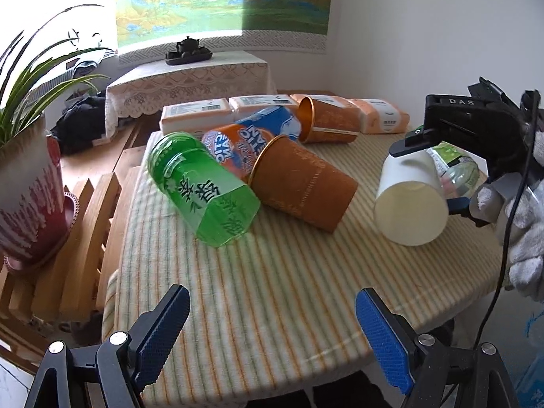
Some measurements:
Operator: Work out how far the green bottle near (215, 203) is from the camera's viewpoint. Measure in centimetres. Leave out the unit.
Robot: 17.7
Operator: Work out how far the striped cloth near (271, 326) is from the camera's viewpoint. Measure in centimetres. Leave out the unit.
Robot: 16.4
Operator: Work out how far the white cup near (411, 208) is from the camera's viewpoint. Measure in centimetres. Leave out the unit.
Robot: 19.6
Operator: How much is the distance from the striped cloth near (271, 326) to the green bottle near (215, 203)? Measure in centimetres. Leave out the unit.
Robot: 9.9
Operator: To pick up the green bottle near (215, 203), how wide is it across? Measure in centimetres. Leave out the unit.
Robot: 5.3
